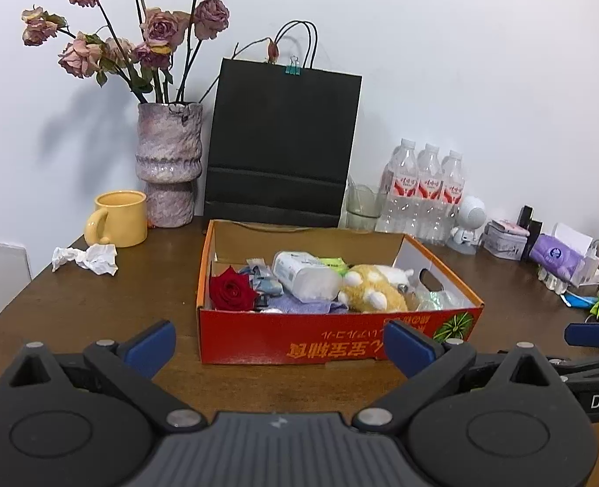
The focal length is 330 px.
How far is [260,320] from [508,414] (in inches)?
9.72

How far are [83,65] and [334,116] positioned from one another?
424 millimetres

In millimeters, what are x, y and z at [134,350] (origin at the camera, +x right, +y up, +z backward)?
(-56, -37, -97)

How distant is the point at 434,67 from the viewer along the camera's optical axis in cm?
60.9

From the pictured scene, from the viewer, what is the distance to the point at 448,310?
12.99 inches

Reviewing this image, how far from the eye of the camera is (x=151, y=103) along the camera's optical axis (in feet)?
1.599

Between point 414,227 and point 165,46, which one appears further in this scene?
point 414,227

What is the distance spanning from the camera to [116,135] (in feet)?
2.021

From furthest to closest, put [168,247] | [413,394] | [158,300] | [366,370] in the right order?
[168,247] → [158,300] → [366,370] → [413,394]

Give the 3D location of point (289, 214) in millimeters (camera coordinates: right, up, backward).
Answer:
(-18, 54, -601)

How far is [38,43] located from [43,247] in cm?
56.4

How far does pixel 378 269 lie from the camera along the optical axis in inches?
17.37

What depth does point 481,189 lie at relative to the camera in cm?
73.5

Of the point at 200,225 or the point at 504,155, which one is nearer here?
the point at 200,225

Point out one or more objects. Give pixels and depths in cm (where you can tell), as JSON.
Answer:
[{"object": "purple cloth", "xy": [308, 306]}, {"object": "yellow plush toy", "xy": [374, 292], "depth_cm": 39.0}, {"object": "white tub", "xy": [306, 276], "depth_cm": 41.9}, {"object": "yellow mug", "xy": [118, 218], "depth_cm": 47.2}, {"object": "crumpled white tissue", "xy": [85, 258], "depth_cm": 41.5}, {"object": "black paper bag", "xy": [277, 142], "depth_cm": 55.3}]

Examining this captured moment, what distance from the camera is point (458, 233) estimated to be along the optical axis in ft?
2.378

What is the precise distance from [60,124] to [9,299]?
0.627 meters

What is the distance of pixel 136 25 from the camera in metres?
0.517
